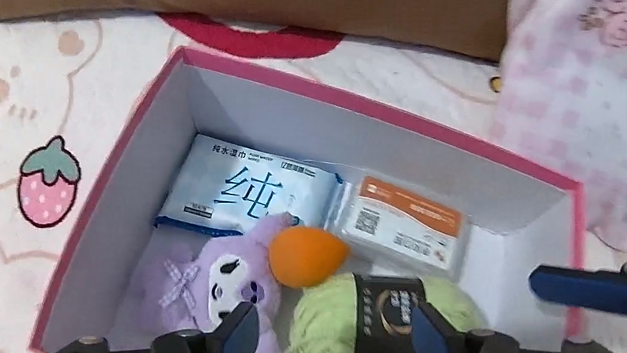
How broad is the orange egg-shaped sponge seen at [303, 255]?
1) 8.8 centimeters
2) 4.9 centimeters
2)
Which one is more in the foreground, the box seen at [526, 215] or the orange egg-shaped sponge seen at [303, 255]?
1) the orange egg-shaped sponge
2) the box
1)
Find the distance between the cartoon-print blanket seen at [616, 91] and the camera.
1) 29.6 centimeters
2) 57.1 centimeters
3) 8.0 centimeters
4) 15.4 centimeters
1)
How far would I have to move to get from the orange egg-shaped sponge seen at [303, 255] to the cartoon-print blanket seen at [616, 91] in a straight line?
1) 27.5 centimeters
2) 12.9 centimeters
1)
